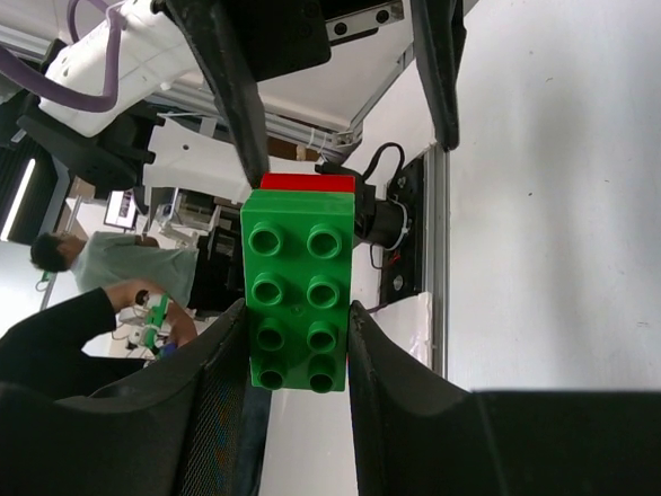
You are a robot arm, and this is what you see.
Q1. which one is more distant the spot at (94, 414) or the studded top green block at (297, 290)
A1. studded top green block at (297, 290)

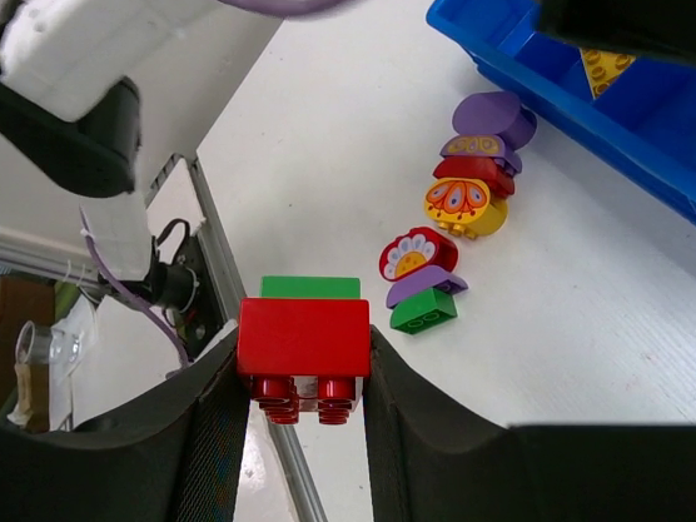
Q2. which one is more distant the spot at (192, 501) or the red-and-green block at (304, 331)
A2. red-and-green block at (304, 331)

